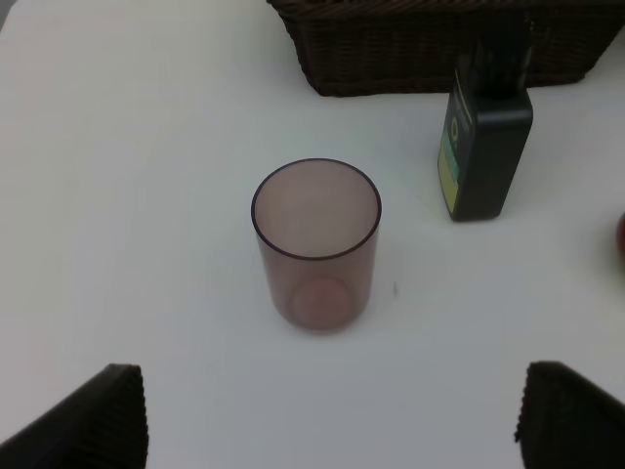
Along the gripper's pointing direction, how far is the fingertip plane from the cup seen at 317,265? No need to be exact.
18 cm
